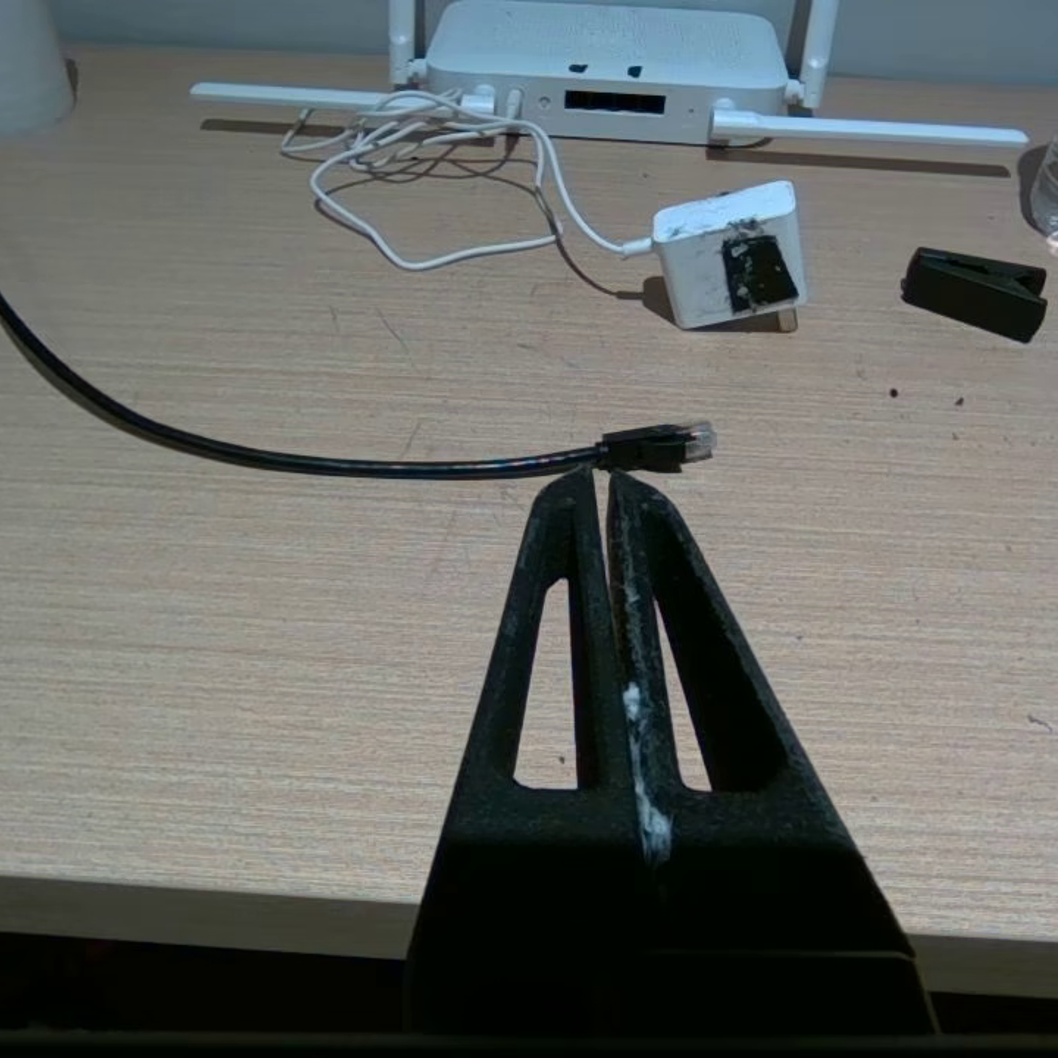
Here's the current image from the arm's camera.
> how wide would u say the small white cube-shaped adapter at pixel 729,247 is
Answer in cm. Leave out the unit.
6.0
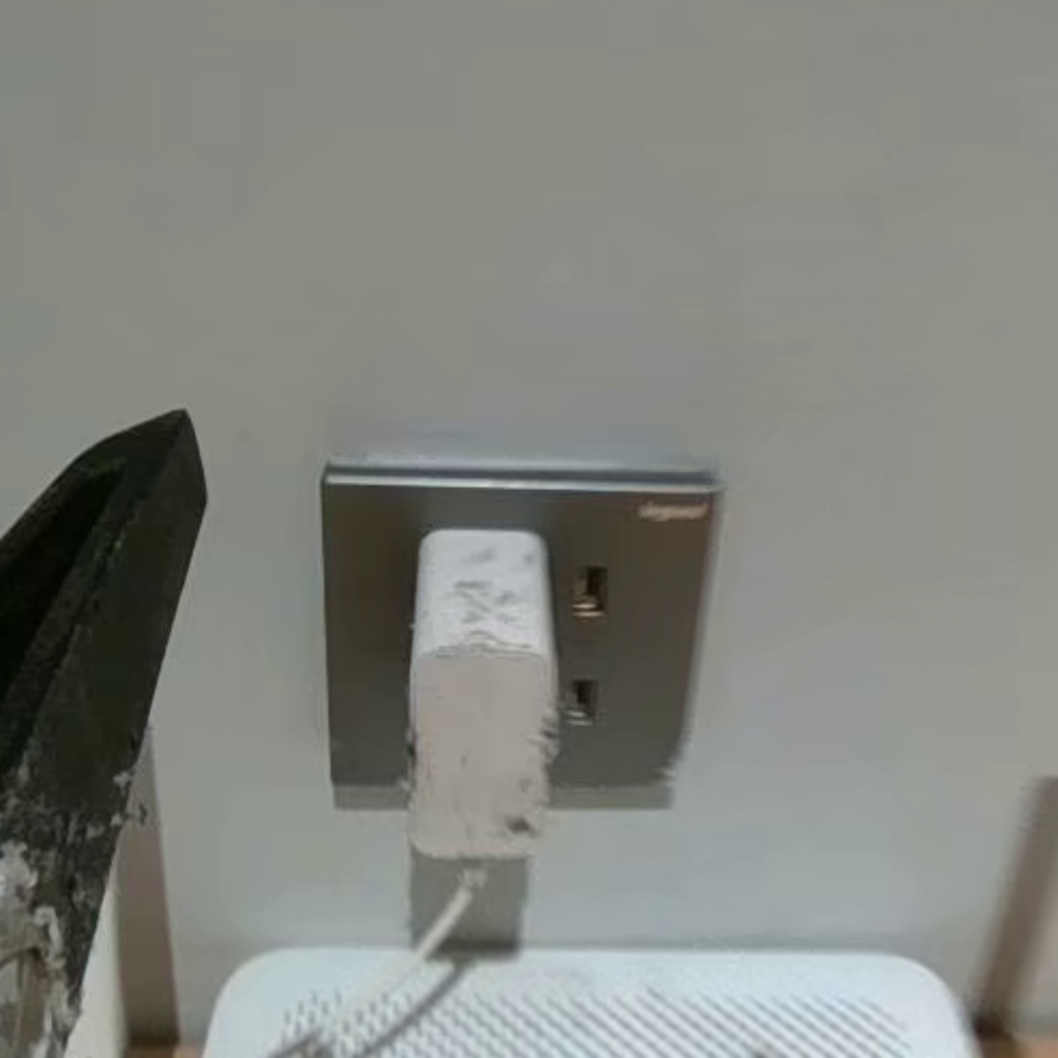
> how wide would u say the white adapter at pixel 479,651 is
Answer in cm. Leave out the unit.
3.1
